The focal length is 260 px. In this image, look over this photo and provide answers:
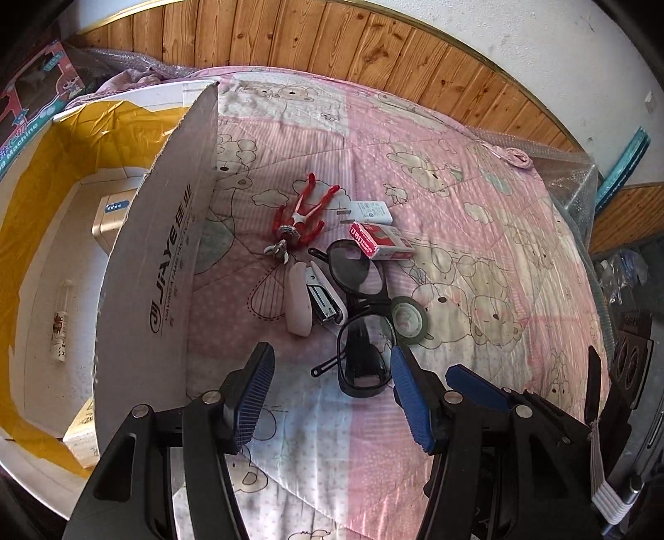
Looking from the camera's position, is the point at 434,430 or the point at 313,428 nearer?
the point at 434,430

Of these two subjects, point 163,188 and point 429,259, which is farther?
point 429,259

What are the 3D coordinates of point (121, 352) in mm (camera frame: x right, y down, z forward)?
(-85, 29, 74)

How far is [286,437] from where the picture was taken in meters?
0.163

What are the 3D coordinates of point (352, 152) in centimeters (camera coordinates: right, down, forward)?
(3.1, -18.8, 33.7)

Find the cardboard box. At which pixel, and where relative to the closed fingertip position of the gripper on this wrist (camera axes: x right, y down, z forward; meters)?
(162, 257), offset (-0.096, -0.048, -0.009)

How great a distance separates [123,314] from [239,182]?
0.729ft

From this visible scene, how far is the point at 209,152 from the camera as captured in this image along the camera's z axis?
0.192 meters

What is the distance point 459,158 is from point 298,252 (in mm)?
432

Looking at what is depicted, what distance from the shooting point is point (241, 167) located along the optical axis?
272 millimetres

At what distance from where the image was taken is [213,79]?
374 millimetres

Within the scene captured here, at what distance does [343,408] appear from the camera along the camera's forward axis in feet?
0.605

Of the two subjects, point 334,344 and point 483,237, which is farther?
point 483,237

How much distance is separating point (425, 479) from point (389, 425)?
0.224 ft

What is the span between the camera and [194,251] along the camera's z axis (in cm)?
19.1

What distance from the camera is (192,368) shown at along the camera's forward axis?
6.62 inches

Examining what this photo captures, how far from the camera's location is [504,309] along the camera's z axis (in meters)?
0.280
